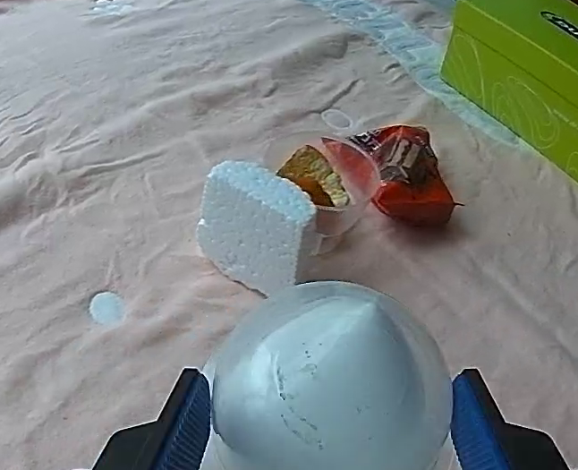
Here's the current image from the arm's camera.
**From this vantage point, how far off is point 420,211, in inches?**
Point 420,211 appears at a camera distance of 13.1 inches.

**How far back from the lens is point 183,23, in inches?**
Looking through the camera, point 183,23 is about 19.4 inches away.

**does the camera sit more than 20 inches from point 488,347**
no

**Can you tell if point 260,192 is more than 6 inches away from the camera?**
yes

